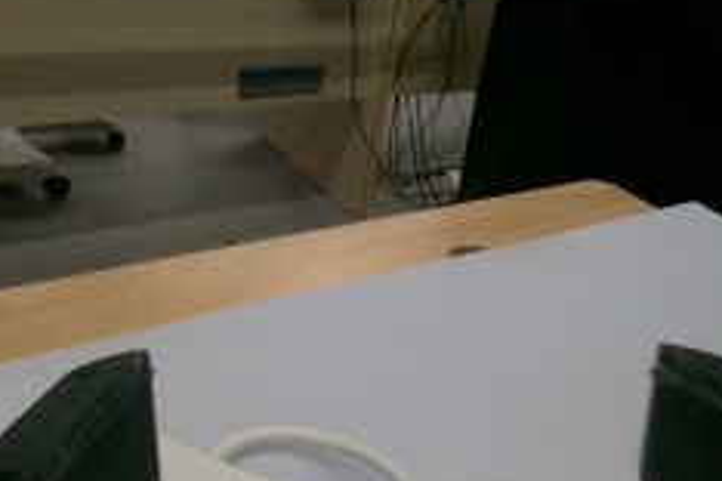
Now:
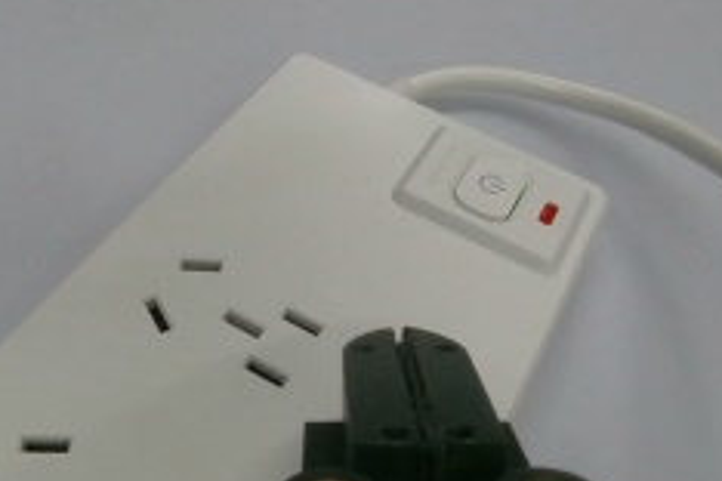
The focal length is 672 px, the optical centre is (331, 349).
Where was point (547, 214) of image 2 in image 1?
out of view
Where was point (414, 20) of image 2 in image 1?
[243, 390]
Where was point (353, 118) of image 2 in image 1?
[184, 477]
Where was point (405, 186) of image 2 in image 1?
out of view
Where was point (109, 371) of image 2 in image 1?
out of view
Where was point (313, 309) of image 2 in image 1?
out of view
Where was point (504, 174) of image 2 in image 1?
out of view
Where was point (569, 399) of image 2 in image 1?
out of view
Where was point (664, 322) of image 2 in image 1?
out of view
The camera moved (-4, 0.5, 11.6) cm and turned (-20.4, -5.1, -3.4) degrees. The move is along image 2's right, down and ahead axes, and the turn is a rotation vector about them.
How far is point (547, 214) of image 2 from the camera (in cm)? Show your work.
In image 1: out of view, so can't triangulate
Estimated depth: about 14.5 cm
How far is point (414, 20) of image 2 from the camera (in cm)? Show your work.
In image 1: (243, 390)
Lens distortion: small
Without the rotation = (243, 390) rotated by (20.4, 5.1, 3.4) degrees = (306, 142)
Shift in y = 142 - 20 = 122 px
Pixels from centre = 142 - 349 = -207 px
Depth = (focal length * move down - pixels from centre * move ahead) / shift = (672 * 0.5 - (-207) * 11.6) / 122 = (336 - (-2401.2)) / 122 = 2737.2 / 122 = 22.4 cm
